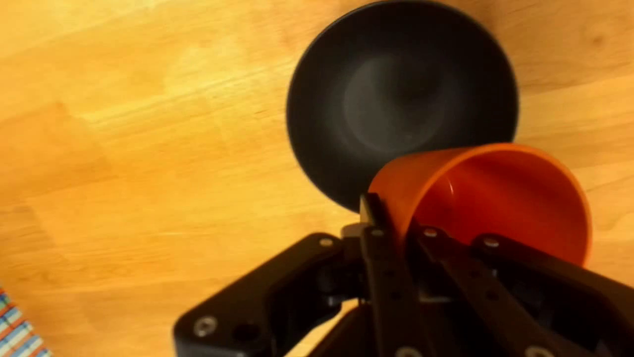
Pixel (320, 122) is 1.0 inches above the table.
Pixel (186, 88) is 0.0 inches above the table.
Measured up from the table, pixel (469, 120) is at 0.8 inches.
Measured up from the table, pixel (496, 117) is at 2.0 inches.
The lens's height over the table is 13.6 inches.
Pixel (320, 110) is 1.0 inches above the table.
